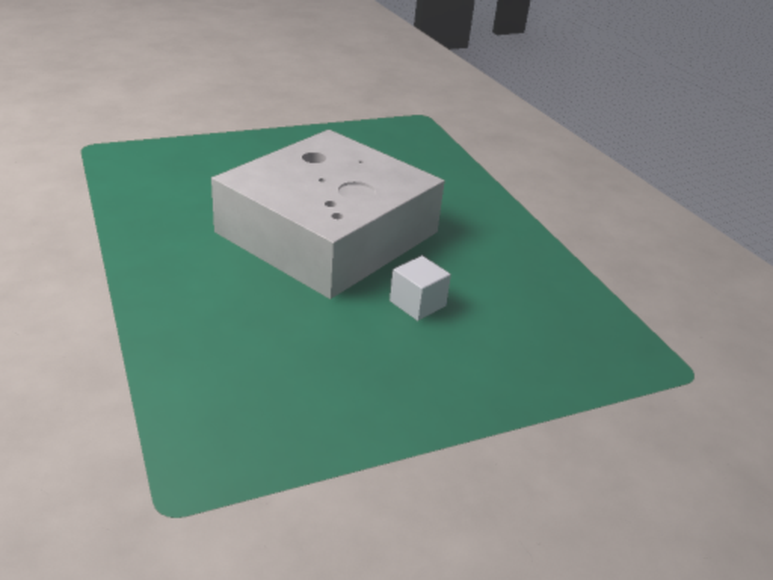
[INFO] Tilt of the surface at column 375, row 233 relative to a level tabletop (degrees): 90
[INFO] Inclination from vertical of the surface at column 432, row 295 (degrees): 0
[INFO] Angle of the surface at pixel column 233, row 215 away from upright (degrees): 0
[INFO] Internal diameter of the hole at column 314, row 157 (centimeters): 2.2
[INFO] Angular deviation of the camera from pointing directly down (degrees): 54
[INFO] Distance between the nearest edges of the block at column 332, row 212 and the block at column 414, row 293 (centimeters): 3.5
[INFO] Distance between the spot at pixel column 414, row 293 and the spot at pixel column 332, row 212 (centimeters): 9.5
